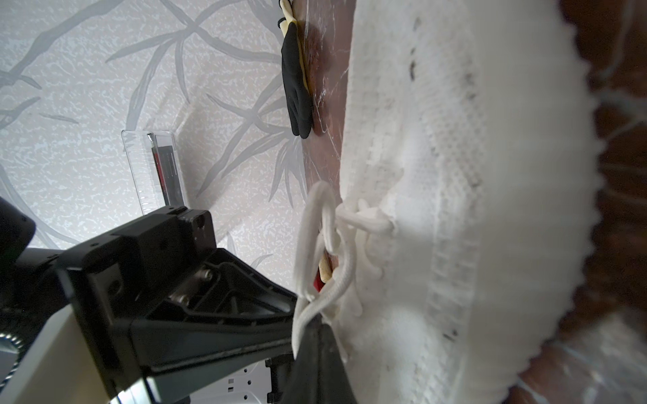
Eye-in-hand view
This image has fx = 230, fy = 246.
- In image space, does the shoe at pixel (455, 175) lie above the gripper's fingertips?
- Yes
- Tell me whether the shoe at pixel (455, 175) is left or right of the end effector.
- Right
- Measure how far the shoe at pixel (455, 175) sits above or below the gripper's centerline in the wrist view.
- Up: 6.6 centimetres
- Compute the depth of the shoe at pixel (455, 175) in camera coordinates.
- About 6.1 centimetres
